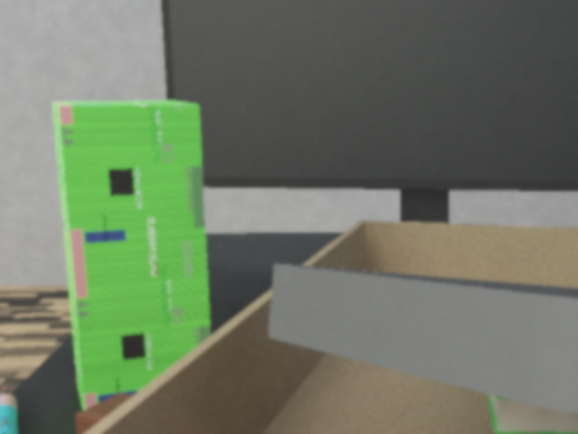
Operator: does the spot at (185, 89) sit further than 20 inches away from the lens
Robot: yes
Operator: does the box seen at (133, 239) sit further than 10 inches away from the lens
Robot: yes
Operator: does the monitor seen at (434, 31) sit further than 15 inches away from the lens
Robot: yes
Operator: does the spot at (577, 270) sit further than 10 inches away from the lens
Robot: yes
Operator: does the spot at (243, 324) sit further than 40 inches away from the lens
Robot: no
